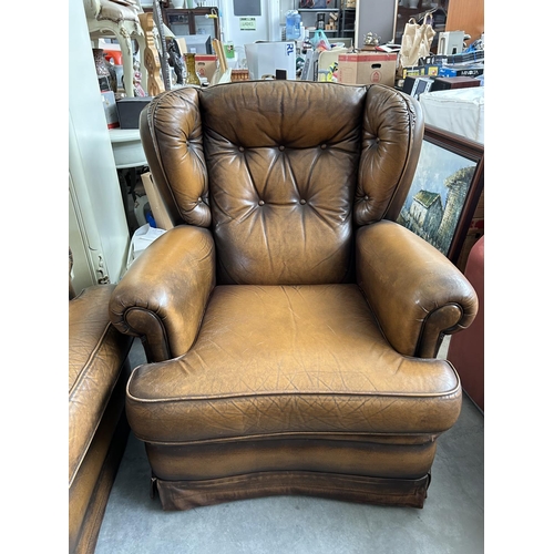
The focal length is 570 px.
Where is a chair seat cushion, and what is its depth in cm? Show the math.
Location: (290, 371)
Opposite edges: (131, 378), (453, 371)
Apparent span = √((453 − 131)² + (378 − 371)²) = 322 px
Actual span ≈ 65.0 cm
Distance from the camera = focal length × actual span ÷ apparent span = 570 × 65.0 ÷ 322 = 115.1 cm
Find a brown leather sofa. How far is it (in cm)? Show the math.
Location: (289, 300)
Opposite edges: (276, 81), (303, 493)
Apparent span = √((303 − 276)² + (493 − 81)²) = 413 px
Actual span ≈ 90.5 cm
Distance from the camera = focal length × actual span ÷ apparent span = 570 × 90.5 ÷ 413 = 124.9 cm
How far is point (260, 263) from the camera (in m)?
1.429
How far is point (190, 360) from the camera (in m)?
1.179
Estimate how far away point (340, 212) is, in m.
1.437
